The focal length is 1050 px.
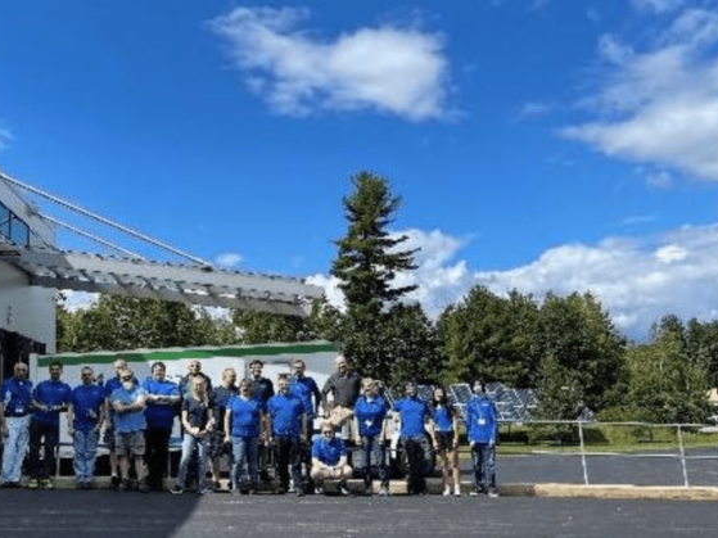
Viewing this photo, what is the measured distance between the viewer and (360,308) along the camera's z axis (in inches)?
2414

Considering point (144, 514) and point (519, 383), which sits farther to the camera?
point (519, 383)

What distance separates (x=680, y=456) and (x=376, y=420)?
4.77 m

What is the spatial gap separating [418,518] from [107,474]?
8.04 metres

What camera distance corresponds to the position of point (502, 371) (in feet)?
229

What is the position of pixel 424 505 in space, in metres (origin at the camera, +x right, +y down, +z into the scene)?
(0.81, 2.92, 13.01)

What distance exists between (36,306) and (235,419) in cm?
1754

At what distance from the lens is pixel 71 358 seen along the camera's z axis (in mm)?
20611

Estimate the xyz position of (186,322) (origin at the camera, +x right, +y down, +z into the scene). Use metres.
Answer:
(-9.42, 2.95, 57.10)

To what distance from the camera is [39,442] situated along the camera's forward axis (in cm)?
1493

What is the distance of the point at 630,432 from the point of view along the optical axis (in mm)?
49782

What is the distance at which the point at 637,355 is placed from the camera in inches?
2803

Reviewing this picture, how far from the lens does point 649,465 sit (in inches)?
1072

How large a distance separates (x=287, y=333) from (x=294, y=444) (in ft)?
140

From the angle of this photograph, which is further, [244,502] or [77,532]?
[244,502]

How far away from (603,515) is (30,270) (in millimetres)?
18658

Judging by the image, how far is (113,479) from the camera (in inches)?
573

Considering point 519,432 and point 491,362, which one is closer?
point 519,432

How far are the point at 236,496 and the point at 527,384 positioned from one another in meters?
60.0

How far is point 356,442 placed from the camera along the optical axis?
602 inches

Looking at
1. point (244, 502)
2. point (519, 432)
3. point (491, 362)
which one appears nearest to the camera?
point (244, 502)

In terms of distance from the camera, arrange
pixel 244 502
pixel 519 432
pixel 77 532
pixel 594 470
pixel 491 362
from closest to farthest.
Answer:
pixel 77 532 < pixel 244 502 < pixel 594 470 < pixel 519 432 < pixel 491 362

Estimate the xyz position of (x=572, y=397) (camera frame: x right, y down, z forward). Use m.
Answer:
(9.75, 5.88, 48.44)
